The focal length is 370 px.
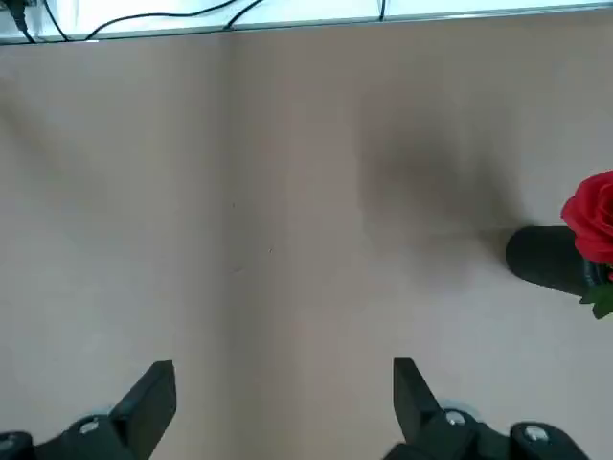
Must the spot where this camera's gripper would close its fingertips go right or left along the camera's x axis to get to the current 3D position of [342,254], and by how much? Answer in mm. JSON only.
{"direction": "right", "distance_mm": 69}

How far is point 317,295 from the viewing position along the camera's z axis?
648 mm

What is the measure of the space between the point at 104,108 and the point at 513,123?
0.716m

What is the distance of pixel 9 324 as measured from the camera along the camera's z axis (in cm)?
65.5

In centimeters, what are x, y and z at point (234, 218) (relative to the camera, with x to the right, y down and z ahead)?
(-12.8, -2.4, 64.8)

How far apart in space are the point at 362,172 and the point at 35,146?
1.901 feet

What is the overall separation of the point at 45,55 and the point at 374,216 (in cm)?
64.6

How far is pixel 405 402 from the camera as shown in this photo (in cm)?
11.9

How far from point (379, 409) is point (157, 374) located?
61.0 cm

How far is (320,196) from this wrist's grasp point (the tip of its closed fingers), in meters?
0.504

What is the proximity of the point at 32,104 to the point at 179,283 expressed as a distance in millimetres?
411

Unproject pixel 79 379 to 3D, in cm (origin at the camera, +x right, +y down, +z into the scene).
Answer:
(-40.7, 26.4, 65.4)

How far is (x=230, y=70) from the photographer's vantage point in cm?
64.5

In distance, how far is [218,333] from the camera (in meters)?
0.651

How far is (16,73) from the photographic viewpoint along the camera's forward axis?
652 mm

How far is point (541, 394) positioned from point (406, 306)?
11.15 inches

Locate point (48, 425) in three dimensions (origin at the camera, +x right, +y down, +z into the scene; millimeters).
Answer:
(-462, 344, 656)

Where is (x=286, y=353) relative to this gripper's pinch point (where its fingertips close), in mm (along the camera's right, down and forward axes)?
(-28, 159, 494)

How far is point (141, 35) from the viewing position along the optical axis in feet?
2.127

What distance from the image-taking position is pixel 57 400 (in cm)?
65.5

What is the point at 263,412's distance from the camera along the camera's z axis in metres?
0.652

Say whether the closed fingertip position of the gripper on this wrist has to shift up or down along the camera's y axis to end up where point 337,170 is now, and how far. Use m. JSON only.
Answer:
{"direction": "up", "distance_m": 0.161}
